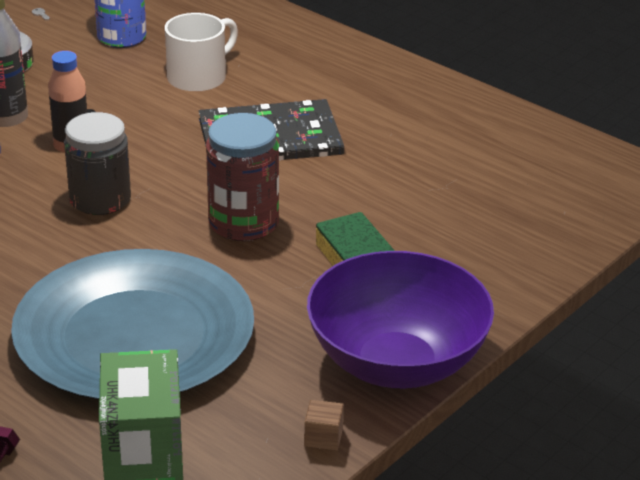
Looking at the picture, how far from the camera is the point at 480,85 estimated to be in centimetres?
221.6

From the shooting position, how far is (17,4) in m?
2.388

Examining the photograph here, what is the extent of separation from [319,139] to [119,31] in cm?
37.8

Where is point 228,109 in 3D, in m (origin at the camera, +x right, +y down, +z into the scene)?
(-0.121, -0.172, 2.128)

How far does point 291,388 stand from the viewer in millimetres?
1695

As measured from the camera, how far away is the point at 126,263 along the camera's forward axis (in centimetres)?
184.3

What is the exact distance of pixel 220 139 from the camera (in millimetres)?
1843

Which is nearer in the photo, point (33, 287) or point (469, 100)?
point (33, 287)

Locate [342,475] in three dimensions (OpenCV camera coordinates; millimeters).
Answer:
(22, 233, 1590)

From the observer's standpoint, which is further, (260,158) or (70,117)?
(70,117)

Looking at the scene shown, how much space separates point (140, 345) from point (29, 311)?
13.1cm

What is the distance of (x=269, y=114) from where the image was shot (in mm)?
2119

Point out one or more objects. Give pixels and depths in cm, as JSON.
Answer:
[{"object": "jar", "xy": [243, 177], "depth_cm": 184.9}]

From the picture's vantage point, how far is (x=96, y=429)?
1639 mm

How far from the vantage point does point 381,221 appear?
194.7cm

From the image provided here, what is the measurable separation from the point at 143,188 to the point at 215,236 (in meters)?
0.138

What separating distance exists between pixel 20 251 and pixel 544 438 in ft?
4.055

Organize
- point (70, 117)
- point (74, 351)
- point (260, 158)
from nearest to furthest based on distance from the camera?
1. point (74, 351)
2. point (260, 158)
3. point (70, 117)
